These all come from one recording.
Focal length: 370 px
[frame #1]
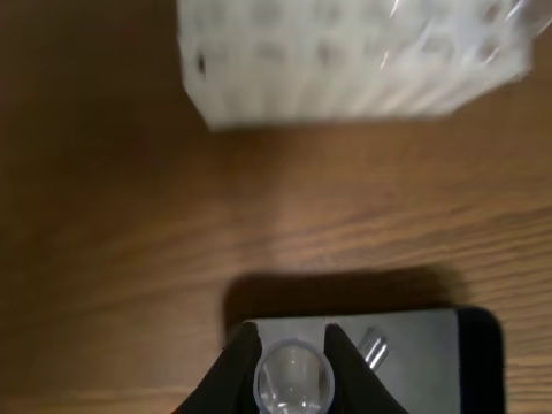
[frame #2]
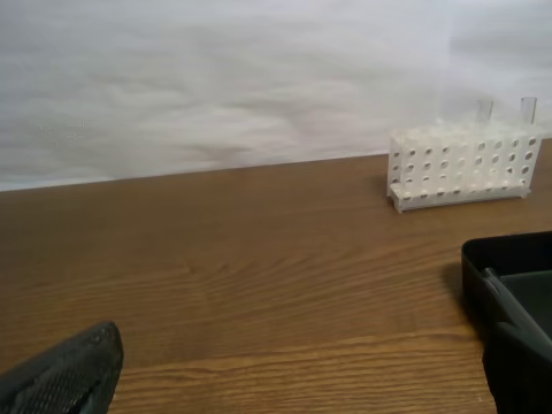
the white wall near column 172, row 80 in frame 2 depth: 56.2 cm
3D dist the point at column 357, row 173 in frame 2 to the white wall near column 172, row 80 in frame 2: 31.3 cm
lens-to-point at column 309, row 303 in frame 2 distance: 34.7 cm
